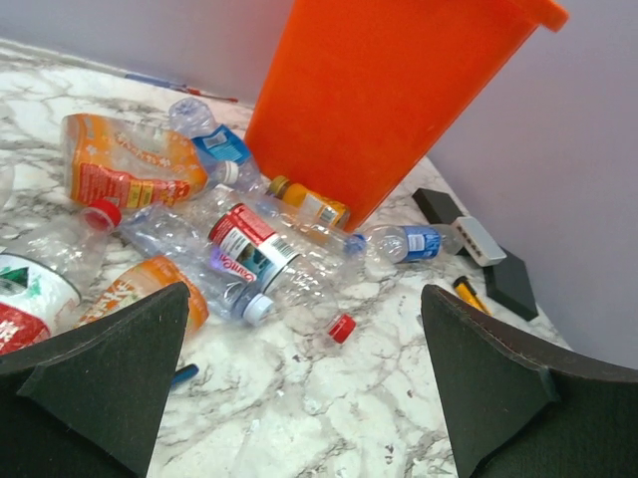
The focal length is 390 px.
Q1. For the shortest reach from an image edge to the orange label seen at (132, 164), should the arm enter from the left or right edge?
A. left
B. right
A1. A.

Q2. In the camera image, which side of the orange label seen at (132, 164), right or left, is the one nearer the gripper?
A. right
B. left
A2. A.

